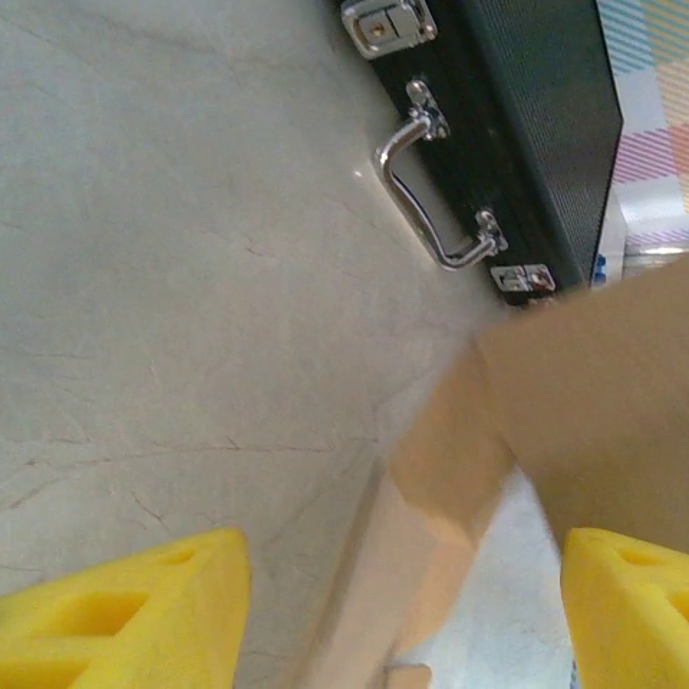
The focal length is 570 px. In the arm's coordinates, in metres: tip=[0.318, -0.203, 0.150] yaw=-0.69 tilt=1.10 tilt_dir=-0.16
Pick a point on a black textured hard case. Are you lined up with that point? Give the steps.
Black textured hard case: at (540, 115)
Going straight down, the gripper lands at: (12, 476)
Gap right in the picture ≈ 0.232 m
Gap up in the picture ≈ 0.168 m
Picture right, in the arm's axes = (cos(yaw), sin(yaw)) = (cos(-0.69), sin(-0.69)) = (0.771, -0.637)
Picture up, in the arm's axes = (-sin(yaw), cos(yaw)) = (0.637, 0.771)
Move = gap right × picture right + gap up × picture up = 0.232 × (0.771, -0.637) + 0.168 × (0.637, 0.771) = (0.286, -0.018) m
Goal = tip + move = (0.318, -0.203) + (0.286, -0.018) = (0.604, -0.221) m
Length of the move = √(0.286² + (-0.018)²) = 0.287 m
Lined up (within 0.02 m)? 0.287 ≥ 0.02, so no
